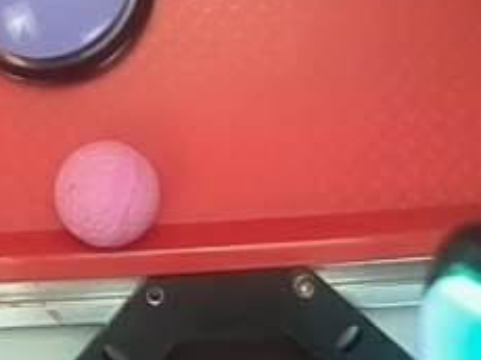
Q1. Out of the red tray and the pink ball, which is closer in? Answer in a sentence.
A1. I'd say the pink ball.

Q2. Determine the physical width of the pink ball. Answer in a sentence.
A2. I'd estimate 39 mm.

